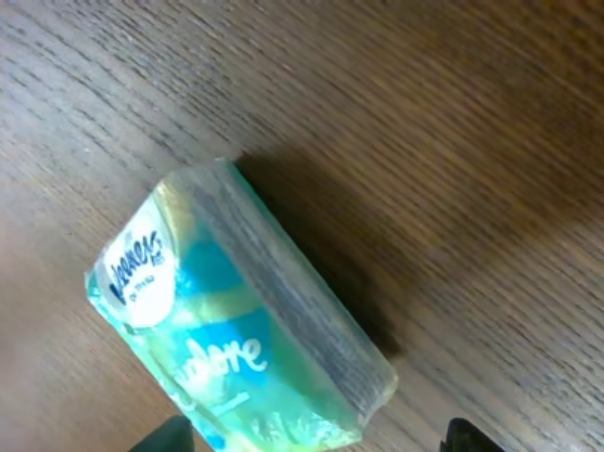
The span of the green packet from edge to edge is 2.0 in.
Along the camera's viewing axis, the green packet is 4.2 in out.
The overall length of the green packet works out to 2.8 in.
